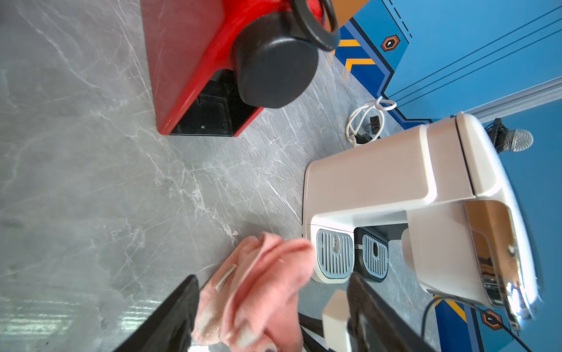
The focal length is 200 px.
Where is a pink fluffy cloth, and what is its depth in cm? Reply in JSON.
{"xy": [248, 297], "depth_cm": 19.3}
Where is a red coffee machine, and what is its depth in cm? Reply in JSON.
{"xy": [233, 53], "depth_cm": 12.9}
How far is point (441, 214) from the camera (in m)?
0.211
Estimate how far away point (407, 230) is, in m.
0.244
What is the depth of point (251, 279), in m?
0.207
